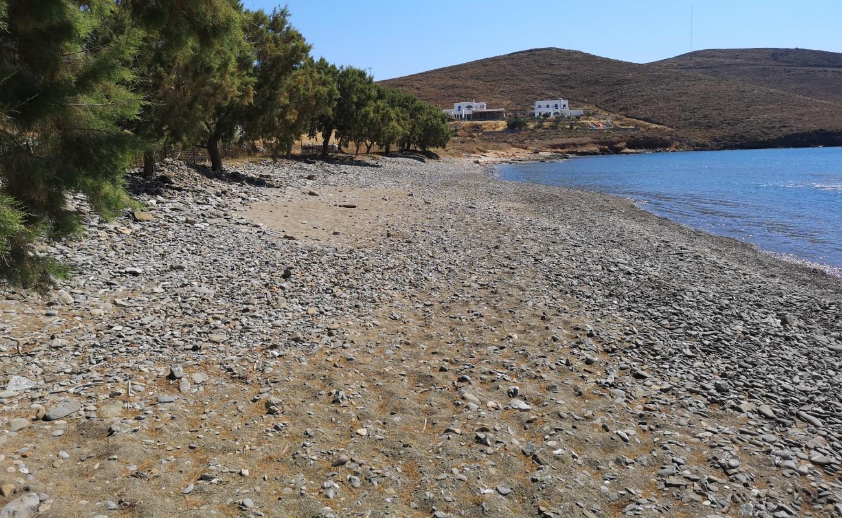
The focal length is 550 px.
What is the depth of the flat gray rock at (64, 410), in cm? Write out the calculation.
Opposite edges: (43, 418), (80, 403)
True span ~ 42.6 cm
Span in the image = sqrt((80 - 43)**2 + (418 - 403)**2) = 40 px
Distance = focal length * true span / span in the image = 550 * 42.6 / 40 = 585.8 cm
